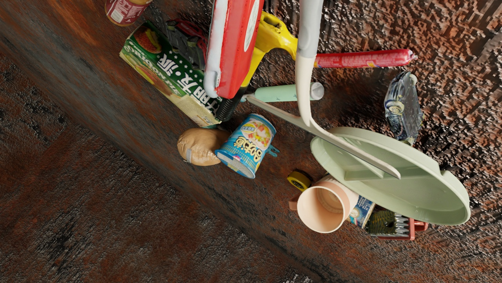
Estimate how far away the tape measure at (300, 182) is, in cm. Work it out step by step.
Opposite edges: (290, 173), (309, 187)
Actual size: about 5.7 cm
Apparent size = sqrt((309 - 290)^2 + (187 - 173)^2) = 24 px
Focal length: about 360 px
Depth = focal length * actual size / apparent size = 360 * 5.7 / 24 = 85.5 cm
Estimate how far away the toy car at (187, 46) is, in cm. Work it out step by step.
Opposite edges: (165, 22), (206, 58)
Actual size: about 8.6 cm
Apparent size = sqrt((206 - 165)^2 + (58 - 22)^2) = 55 px
Depth = focal length * actual size / apparent size = 360 * 8.6 / 55 = 56.3 cm
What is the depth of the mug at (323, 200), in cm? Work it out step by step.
Opposite edges: (293, 197), (338, 228)
Actual size: about 9.9 cm
Apparent size = sqrt((338 - 293)^2 + (228 - 197)^2) = 55 px
Depth = focal length * actual size / apparent size = 360 * 9.9 / 55 = 64.8 cm
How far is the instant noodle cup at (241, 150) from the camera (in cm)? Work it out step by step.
Opposite edges: (269, 121), (231, 168)
Actual size: about 12.6 cm
Apparent size = sqrt((269 - 231)^2 + (168 - 121)^2) = 60 px
Depth = focal length * actual size / apparent size = 360 * 12.6 / 60 = 75.6 cm
